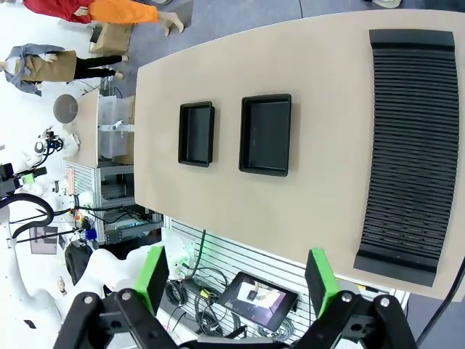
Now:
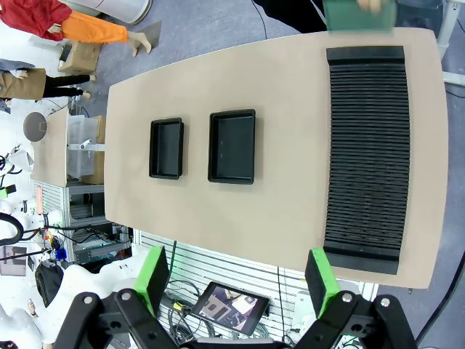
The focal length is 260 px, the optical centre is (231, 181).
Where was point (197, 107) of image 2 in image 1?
[229, 90]
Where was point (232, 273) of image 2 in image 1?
[261, 265]
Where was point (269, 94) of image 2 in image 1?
[307, 78]
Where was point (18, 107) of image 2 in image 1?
[49, 89]
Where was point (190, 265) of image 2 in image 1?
[219, 253]
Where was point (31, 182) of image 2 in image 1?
[63, 162]
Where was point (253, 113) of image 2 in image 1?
[289, 98]
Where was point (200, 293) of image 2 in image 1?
[228, 282]
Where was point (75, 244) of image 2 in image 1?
[106, 224]
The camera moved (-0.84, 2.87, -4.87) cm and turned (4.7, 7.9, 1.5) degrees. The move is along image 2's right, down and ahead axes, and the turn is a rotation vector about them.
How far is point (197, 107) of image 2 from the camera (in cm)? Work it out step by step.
In image 1: (229, 90)
Lens distortion: small
Corrected for the turn = (229, 90) rotated by (-4.7, -7.9, -1.5) degrees = (191, 113)
Shift in x = 191 - 197 = -6 px, too small to triangulate
Depth by eye ≈ 76.1 cm
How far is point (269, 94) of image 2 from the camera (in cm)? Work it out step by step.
In image 1: (307, 78)
Lens distortion: too large to triangulate
Depth by eye ≈ 63.7 cm
